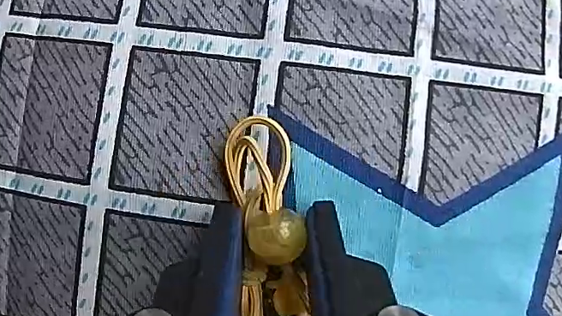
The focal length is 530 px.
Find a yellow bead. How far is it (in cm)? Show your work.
Position in the image: (276, 236)
Endpoints: (276, 212), (276, 265)
Span in pixels = 265 − 212 = 53 px
True span ≈ 1.2 cm
Distance = focal length × true span ÷ span in pixels = 530 × 1.2 ÷ 53 = 12.0 cm
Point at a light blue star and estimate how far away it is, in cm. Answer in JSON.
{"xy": [471, 259], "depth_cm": 11.2}
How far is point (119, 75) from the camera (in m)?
0.119
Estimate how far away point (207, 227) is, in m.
0.114
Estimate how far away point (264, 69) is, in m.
0.119
